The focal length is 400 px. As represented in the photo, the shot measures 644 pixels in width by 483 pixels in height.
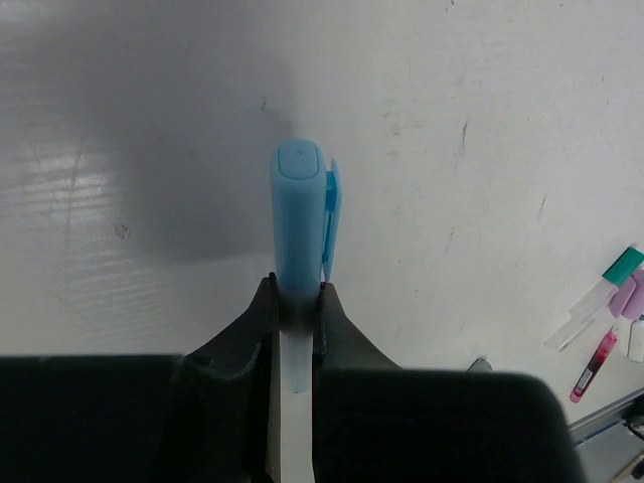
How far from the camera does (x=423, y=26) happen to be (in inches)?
5.43

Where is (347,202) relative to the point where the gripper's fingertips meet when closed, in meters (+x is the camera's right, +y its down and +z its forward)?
(0.017, -0.035, 0.018)

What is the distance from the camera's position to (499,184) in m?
0.200

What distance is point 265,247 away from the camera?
0.530ft

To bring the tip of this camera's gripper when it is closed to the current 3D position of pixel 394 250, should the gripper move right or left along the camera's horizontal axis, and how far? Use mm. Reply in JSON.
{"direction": "right", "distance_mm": 43}

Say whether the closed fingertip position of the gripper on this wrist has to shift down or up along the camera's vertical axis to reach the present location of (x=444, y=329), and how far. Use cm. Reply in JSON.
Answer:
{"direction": "down", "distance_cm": 3.8}

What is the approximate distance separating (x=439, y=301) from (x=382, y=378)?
214 mm

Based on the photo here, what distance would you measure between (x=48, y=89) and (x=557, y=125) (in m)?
0.212

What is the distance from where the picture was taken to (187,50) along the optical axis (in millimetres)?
113

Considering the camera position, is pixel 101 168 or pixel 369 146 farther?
pixel 369 146

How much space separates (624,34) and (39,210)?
0.248m

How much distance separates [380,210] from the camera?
177mm

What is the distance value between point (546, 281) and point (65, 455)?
0.307 meters

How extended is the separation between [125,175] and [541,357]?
369 mm

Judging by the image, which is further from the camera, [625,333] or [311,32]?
[625,333]

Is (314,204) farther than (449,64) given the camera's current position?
No

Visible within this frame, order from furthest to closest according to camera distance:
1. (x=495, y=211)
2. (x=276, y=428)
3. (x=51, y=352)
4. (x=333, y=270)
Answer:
(x=495, y=211) > (x=333, y=270) > (x=51, y=352) > (x=276, y=428)

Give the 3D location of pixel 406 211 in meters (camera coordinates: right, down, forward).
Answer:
(0.040, -0.015, 0.184)

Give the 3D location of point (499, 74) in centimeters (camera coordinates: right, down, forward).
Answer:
(7.5, -7.0, 16.3)

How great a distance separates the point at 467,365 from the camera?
299mm

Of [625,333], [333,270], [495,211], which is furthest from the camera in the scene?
[625,333]

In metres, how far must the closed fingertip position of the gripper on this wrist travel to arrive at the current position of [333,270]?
0.038

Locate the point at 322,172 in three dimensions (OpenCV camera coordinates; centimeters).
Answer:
(0.1, -1.8, 10.1)

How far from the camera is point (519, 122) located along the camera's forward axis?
182 millimetres

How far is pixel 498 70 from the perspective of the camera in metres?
0.161

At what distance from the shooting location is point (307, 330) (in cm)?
13.3
